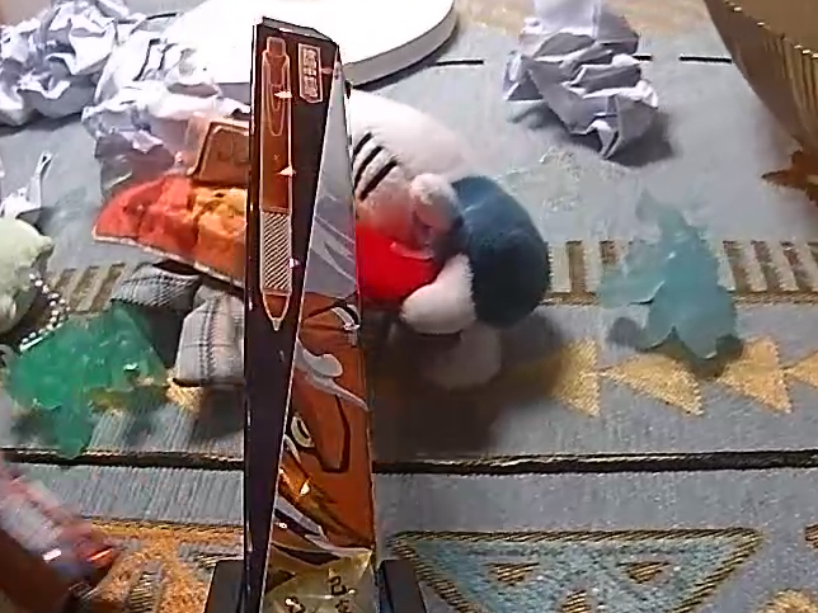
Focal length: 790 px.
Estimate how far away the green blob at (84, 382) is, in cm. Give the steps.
Physical size ≈ 3.0 cm
Edges: (52, 329), (103, 414)
Size in pixels = sqrt((103 - 52)^2 + (414 - 329)^2) = 99 px
Distance from the camera = focal length * physical size / size in pixels = 790 * 3.0 / 99 = 23.9 cm
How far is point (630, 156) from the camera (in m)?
0.269
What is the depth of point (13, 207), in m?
0.292
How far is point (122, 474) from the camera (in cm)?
21.0
